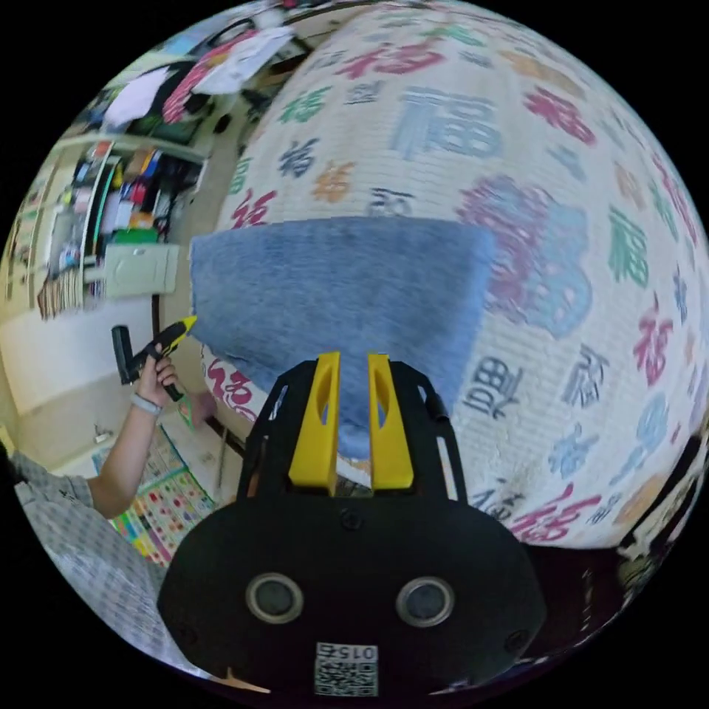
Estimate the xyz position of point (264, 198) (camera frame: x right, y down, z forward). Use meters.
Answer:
(-0.156, -0.271, 0.269)

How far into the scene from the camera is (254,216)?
284 mm

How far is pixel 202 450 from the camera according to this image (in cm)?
119.8

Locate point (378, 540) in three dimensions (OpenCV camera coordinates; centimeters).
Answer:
(0.5, 4.5, 4.0)

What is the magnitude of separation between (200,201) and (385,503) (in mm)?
1997

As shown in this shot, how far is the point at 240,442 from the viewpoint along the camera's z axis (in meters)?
1.371

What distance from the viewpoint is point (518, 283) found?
169 mm

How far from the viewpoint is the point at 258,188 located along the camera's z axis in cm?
27.0

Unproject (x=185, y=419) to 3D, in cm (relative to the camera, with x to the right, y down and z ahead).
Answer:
(-132.8, 47.2, 124.7)

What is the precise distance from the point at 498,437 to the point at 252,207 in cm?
51.6

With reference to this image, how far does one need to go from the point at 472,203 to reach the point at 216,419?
197.5 cm

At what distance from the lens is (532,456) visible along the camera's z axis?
0.631 ft

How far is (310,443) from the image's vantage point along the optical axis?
0.070 meters

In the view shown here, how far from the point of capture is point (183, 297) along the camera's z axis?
1343 mm

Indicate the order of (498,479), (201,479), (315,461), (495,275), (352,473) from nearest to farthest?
(315,461), (495,275), (498,479), (352,473), (201,479)

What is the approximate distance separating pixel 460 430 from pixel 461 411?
0.028 m

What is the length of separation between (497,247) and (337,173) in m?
0.221

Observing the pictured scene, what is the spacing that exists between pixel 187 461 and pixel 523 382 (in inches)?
69.93

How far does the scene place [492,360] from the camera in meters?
0.201

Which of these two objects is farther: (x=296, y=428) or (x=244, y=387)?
(x=244, y=387)

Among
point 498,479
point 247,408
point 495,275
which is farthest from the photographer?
point 247,408

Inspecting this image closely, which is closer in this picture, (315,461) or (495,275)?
(315,461)

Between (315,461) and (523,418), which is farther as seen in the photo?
(523,418)
